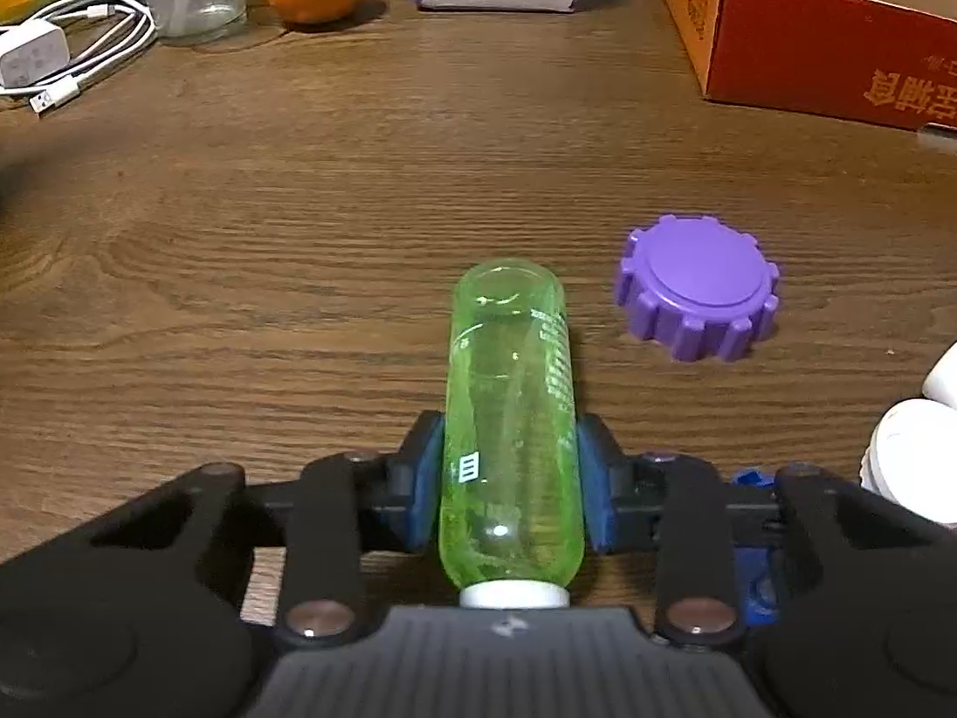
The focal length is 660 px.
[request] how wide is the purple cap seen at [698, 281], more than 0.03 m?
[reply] Yes
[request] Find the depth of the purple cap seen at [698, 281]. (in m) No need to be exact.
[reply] Close to 0.20 m.
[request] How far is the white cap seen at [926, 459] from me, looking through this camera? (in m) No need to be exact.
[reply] It's roughly 0.15 m from the lens.
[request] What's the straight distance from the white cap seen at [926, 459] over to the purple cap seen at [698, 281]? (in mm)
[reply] It's about 88 mm.
